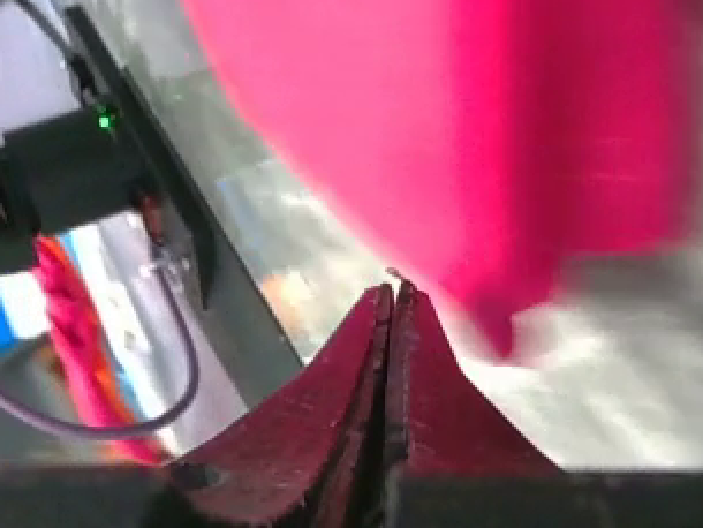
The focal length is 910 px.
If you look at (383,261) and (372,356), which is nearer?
(372,356)

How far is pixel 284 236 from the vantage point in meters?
0.335

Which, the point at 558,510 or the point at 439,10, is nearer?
the point at 558,510

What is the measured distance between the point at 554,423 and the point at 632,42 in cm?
10.8

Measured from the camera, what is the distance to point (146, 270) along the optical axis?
60.7 centimetres

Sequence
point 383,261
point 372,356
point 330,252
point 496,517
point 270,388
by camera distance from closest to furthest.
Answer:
1. point 496,517
2. point 372,356
3. point 383,261
4. point 330,252
5. point 270,388

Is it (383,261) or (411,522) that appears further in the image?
(383,261)

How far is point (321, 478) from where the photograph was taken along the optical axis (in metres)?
0.076

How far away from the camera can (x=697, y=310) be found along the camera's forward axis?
0.455 ft

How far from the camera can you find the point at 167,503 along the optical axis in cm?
3.8

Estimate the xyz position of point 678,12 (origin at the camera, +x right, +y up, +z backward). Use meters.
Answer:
(0.043, 0.033, -0.114)

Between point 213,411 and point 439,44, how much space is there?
0.520 metres

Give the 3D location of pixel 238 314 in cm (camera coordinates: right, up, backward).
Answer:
(-5.4, -2.4, -45.1)

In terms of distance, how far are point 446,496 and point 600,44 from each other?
90 mm

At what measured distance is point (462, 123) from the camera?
124 millimetres

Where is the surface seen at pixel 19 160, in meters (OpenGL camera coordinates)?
(-0.169, 0.054, -0.474)

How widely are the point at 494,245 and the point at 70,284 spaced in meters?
0.749

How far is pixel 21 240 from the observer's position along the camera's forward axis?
1.536 feet

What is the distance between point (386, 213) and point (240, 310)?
29.6cm

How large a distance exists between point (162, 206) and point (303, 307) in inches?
6.38

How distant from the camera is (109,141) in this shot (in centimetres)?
48.8

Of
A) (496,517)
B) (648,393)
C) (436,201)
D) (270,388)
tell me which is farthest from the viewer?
(270,388)

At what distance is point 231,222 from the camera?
1.331 feet
